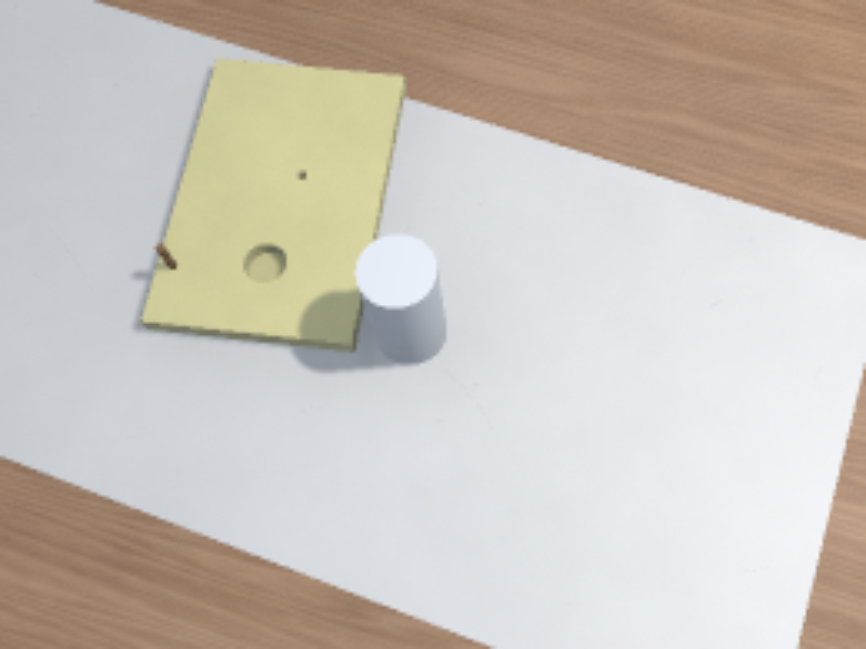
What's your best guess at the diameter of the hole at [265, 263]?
21mm
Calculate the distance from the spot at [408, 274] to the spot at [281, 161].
128mm
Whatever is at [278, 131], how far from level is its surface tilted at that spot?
0°
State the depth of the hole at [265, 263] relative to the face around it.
9mm
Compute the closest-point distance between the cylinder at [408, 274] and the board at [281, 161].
7mm
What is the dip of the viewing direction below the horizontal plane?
67°
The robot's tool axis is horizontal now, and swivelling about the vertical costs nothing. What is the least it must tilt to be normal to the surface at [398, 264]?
90°
